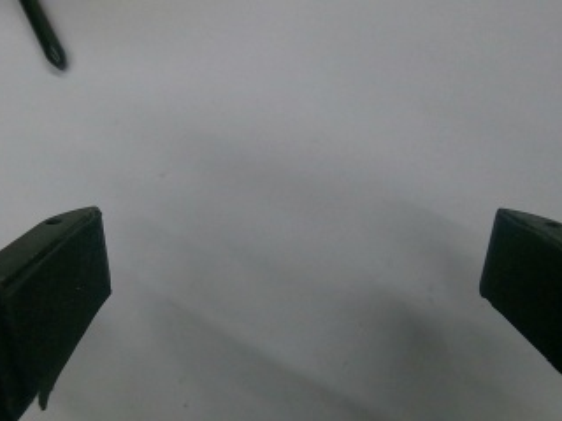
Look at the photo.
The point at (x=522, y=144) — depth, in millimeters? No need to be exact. 141
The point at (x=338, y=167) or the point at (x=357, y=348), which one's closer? point at (x=357, y=348)
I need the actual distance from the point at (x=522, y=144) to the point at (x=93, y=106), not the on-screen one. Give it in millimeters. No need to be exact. 158
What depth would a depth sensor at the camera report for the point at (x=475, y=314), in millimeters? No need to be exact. 115
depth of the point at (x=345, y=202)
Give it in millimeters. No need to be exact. 128
